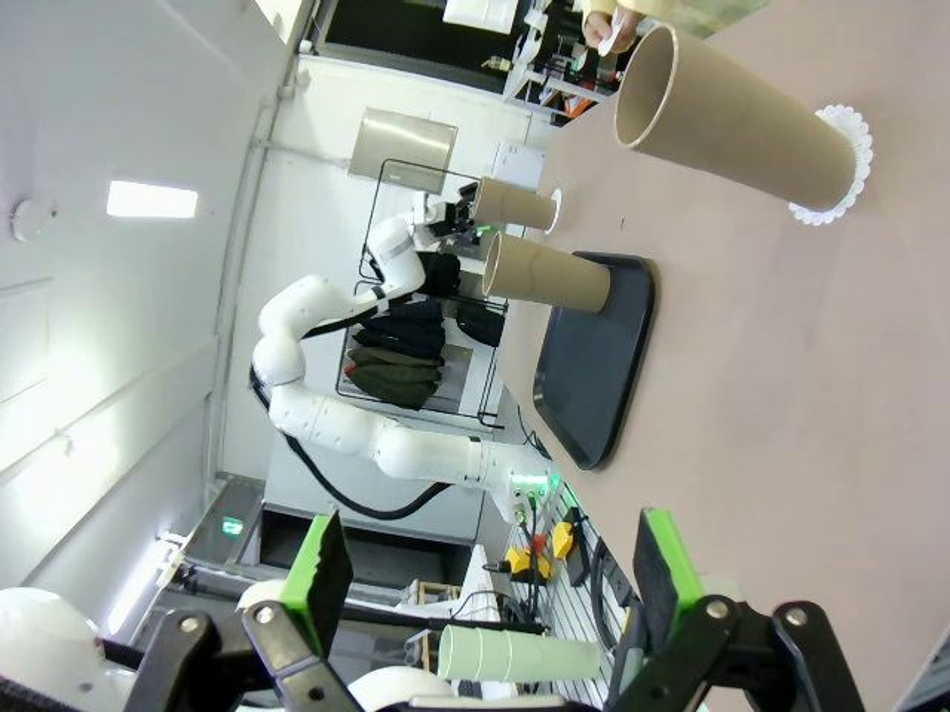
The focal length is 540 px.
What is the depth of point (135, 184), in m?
2.277
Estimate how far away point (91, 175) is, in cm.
188.7
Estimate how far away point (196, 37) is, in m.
2.314
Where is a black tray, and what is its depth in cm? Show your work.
Pixel: (591, 352)
Opposite edges: (567, 448), (618, 255)
Span in the image = sqrt((618 - 567)^2 + (448 - 255)^2) = 200 px
True span ≈ 26.5 cm
Depth = focal length * true span / span in the image = 540 * 26.5 / 200 = 71.5 cm
